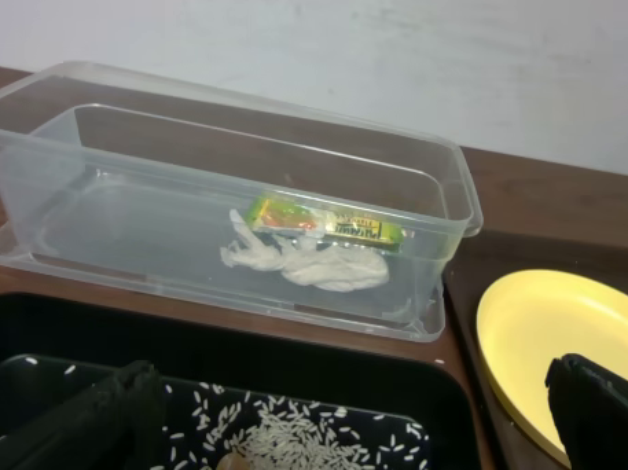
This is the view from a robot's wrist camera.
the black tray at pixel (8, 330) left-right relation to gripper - left
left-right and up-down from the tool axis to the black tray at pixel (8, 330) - left 18.3 centimeters; down 8.3 centimeters
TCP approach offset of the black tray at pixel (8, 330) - 11.5 centimeters
